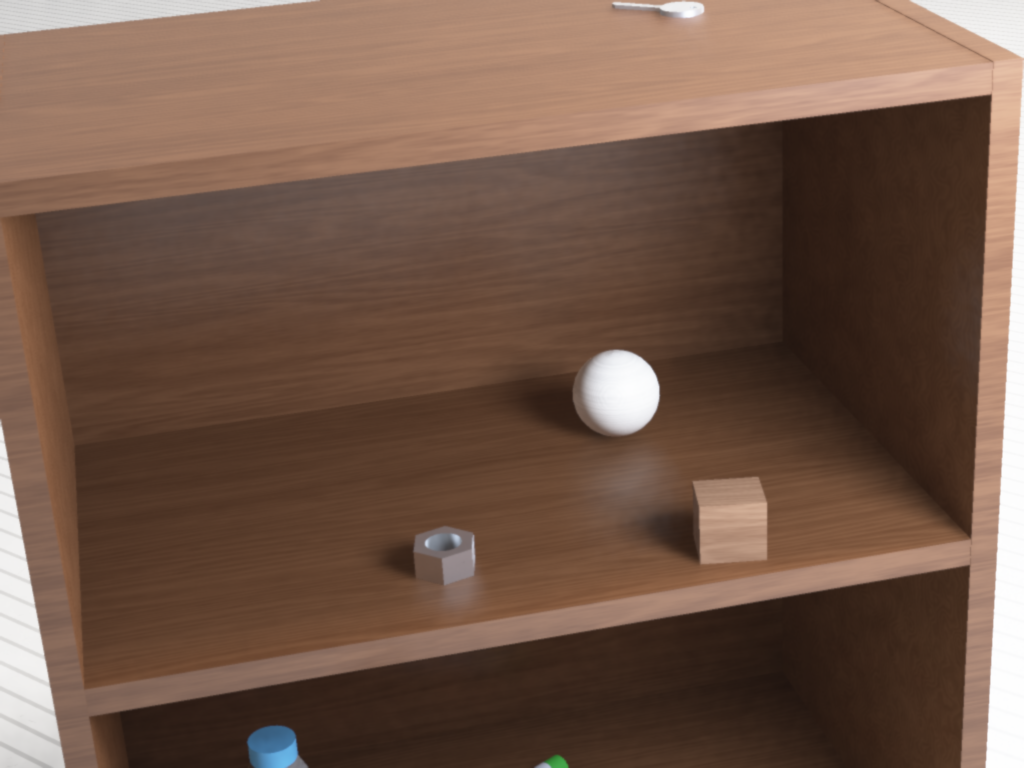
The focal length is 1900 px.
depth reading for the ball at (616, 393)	116 cm.
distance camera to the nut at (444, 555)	104 cm.
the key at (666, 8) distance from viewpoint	107 cm.
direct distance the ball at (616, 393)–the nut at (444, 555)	19 cm.
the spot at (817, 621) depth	133 cm.
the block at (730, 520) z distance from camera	103 cm.
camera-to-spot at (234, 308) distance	122 cm.
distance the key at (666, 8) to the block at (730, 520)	29 cm.
